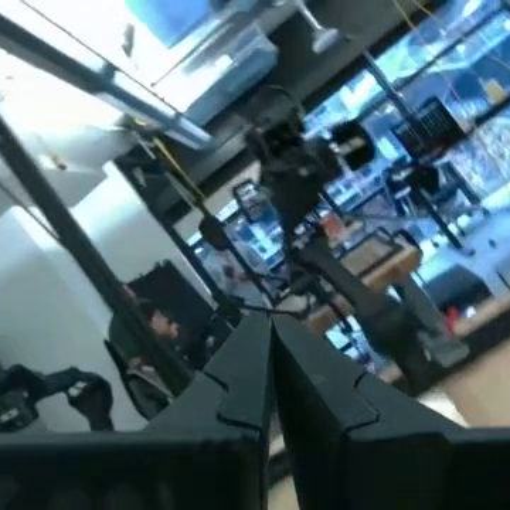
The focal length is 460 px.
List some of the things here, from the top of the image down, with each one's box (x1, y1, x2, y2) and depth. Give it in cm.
- black metal pole: [363, 50, 412, 118], 448.9 cm
- black computer monitor: [391, 96, 465, 160], 432.0 cm
- black office chair: [385, 160, 465, 249], 447.4 cm

